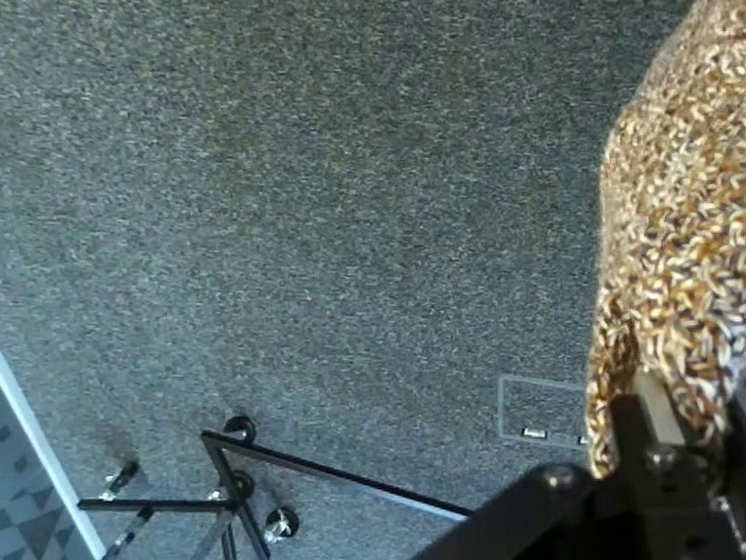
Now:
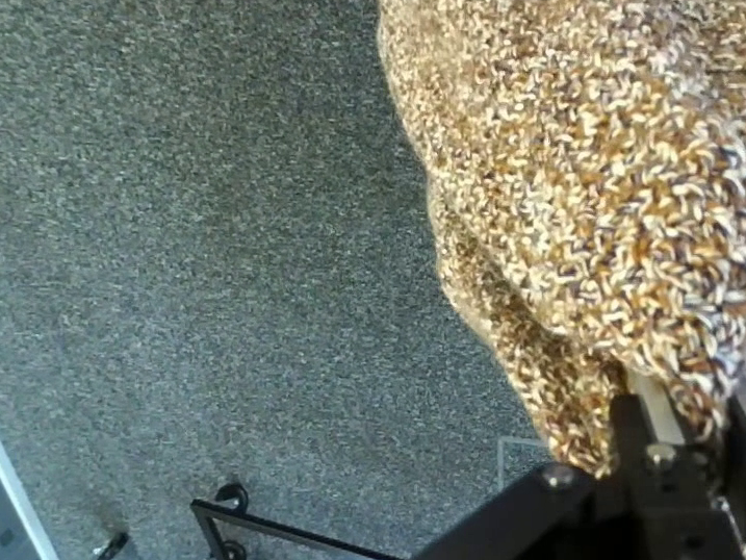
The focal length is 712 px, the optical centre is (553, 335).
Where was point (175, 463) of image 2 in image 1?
[183, 396]
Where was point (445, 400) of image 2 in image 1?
[448, 338]
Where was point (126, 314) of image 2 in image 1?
[133, 249]
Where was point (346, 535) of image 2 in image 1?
[351, 466]
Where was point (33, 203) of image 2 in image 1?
[38, 136]
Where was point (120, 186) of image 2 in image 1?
[124, 121]
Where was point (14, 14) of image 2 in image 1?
out of view
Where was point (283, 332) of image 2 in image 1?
[289, 269]
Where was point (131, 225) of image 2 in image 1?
[137, 160]
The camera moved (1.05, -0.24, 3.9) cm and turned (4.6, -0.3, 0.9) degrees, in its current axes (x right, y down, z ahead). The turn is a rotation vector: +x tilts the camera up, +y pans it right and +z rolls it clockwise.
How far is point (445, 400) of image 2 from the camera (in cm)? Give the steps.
In image 1: (448, 338)
Lens distortion: small
Without the rotation = (448, 338) rotated by (-4.6, 0.3, -0.9) degrees = (452, 397)
Parallax in x = 452 - 445 = 7 px, too small to triangulate
Depth by eye ≈ 165.8 cm
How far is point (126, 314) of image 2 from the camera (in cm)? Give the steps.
In image 1: (133, 249)
Lens distortion: small
Without the rotation = (133, 249) rotated by (-4.6, 0.3, -0.9) degrees = (140, 313)
Parallax in x = 140 - 126 = 14 px
Pixels from centre = 140 - 553 = -413 px
Depth = (focal length * move right - pixels from centre * move ahead) / parallax = (712 * 1.05 - (-413) * 3.9) / 14 = (747.6 - (-1610.7)) / 14 = 2358.3 / 14 = 168.5 cm
